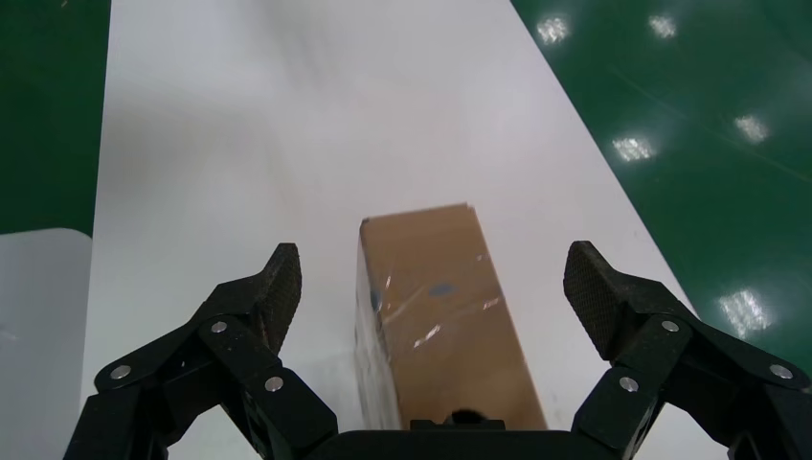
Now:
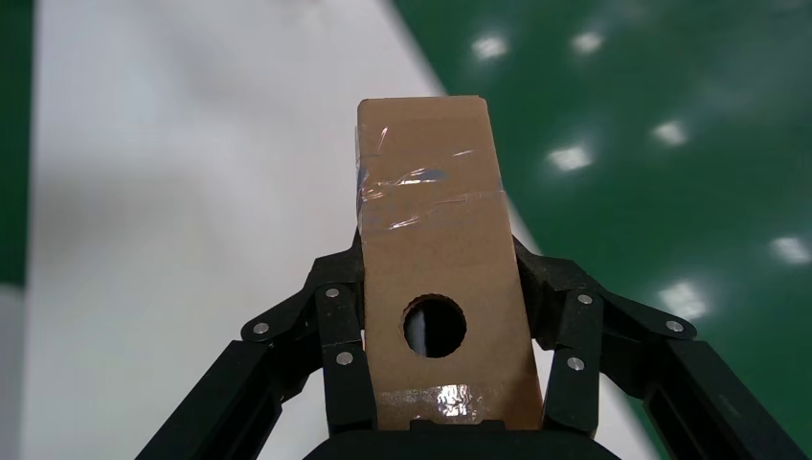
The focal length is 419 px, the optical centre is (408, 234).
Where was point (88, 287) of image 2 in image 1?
[158, 229]
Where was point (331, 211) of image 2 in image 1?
[421, 168]
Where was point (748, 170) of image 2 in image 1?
out of view
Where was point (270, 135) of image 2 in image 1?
[355, 81]
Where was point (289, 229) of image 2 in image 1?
[373, 184]
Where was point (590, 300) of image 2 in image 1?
on the gripper
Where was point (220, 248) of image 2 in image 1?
[297, 199]
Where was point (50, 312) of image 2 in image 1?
[119, 253]
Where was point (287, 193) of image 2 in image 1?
[372, 144]
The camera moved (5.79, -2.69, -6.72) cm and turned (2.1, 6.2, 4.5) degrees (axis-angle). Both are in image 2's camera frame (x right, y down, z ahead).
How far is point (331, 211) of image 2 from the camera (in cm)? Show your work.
Same point in image 1: (421, 168)
Lens distortion: small
Corrected for the turn = (421, 168) rotated by (-2.1, -6.2, -4.5) degrees = (371, 184)
Shift in x = 371 - 331 = 40 px
Pixels from centre = 371 - 408 = -37 px
Depth = (focal length * move right - pixels from centre * move ahead) / shift = (419 * 5.79 - (-37) * (-6.72)) / 40 = (2426.01 - 248.64) / 40 = 2177.37 / 40 = 54.4 cm
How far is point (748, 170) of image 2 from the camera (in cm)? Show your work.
Same point in image 1: out of view, so can't triangulate
Estimated depth ≈ 68.1 cm
